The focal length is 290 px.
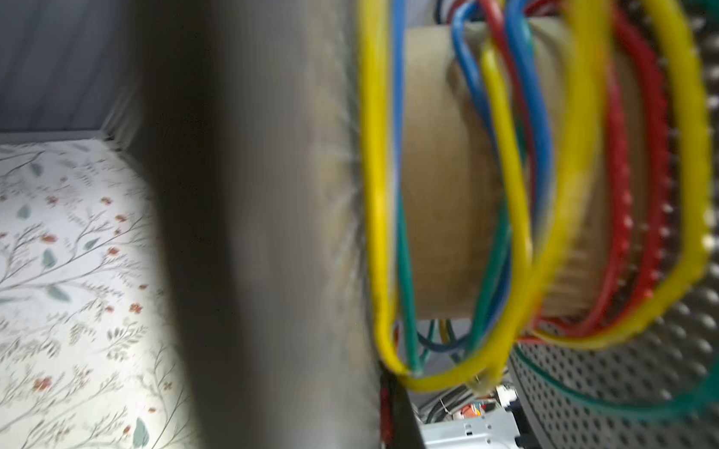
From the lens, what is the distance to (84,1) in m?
0.47

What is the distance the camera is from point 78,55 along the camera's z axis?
20.50 inches

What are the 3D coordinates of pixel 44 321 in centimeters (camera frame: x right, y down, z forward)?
(-39.7, 11.5, 39.2)

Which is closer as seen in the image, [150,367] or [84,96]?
[150,367]

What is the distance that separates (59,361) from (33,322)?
0.190ft

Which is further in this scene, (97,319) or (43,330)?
(97,319)

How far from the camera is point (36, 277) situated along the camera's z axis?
414 mm

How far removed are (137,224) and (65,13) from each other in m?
0.32

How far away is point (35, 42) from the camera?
1.522ft

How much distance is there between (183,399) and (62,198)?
0.37 meters

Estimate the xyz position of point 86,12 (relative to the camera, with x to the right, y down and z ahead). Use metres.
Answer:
(-0.430, -0.315, 0.479)

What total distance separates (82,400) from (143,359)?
7.3 centimetres

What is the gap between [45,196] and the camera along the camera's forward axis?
48.7cm

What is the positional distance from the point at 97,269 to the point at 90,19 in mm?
379

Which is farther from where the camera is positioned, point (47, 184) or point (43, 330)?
point (47, 184)

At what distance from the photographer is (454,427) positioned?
452 millimetres

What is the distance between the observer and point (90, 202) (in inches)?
20.94

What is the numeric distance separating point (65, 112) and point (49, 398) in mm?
496

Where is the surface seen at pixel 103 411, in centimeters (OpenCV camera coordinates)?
(-31.2, 21.4, 37.6)

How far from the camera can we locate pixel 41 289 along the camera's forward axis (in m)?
0.41

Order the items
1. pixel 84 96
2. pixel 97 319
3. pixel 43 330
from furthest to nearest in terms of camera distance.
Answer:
1. pixel 84 96
2. pixel 97 319
3. pixel 43 330

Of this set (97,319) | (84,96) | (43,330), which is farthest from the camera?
(84,96)

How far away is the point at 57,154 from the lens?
546 mm
